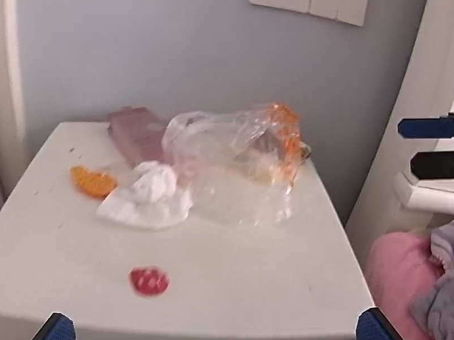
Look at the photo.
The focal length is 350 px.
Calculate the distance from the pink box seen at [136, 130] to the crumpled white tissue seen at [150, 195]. Around 123 millimetres.
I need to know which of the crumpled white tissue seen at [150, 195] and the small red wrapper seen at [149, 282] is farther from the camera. The crumpled white tissue.
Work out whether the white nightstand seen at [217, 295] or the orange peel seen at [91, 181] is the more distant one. The orange peel.
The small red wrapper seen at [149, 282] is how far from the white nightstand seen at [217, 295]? Around 57 millimetres.
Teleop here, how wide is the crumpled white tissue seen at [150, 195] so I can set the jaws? Around 69 millimetres.
